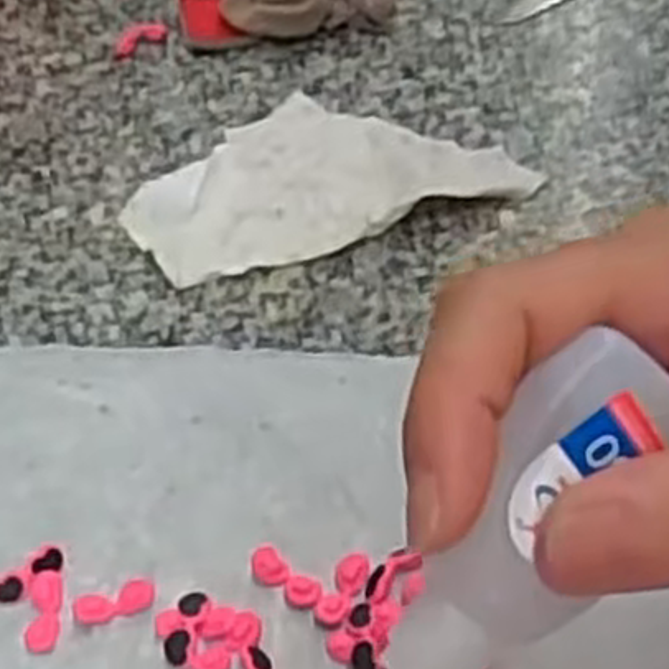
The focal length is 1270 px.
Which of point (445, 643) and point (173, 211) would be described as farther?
point (173, 211)

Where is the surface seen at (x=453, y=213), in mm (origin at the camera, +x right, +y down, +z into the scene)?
(43, -43, 460)

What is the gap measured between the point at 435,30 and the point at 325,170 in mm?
88

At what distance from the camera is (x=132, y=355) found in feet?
1.413

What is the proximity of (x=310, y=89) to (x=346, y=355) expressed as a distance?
12.5cm

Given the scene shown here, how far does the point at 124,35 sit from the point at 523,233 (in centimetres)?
18.5

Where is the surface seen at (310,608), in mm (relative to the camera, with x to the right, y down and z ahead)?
(-7, 82, 374)

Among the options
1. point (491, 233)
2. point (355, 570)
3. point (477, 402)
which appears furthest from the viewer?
point (491, 233)

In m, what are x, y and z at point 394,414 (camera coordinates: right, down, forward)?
(0.020, 0.026, 0.416)

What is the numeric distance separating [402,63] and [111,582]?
0.238m

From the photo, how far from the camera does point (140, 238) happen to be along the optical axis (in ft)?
1.525

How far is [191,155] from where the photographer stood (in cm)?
48.9

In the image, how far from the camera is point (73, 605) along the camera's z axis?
1.236 ft

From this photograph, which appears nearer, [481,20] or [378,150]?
[378,150]

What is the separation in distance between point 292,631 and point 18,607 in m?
0.084

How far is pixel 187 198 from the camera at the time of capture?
47.2 cm

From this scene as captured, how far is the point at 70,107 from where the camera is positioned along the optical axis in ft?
1.675

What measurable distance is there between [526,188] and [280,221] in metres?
0.089

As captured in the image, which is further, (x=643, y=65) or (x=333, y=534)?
(x=643, y=65)

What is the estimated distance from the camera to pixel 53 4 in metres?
0.544

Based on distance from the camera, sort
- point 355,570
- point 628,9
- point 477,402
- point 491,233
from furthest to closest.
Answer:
point 628,9, point 491,233, point 355,570, point 477,402

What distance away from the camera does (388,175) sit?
0.466 m

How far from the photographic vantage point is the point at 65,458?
415 millimetres
